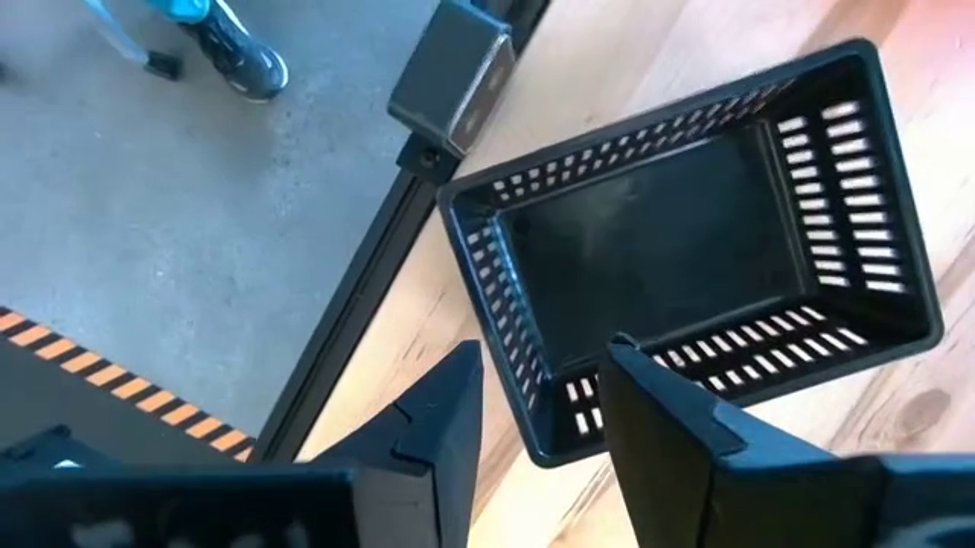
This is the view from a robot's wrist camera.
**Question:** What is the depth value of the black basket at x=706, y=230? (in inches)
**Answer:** 8.8 in

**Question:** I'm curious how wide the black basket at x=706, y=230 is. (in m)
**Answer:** 0.156 m

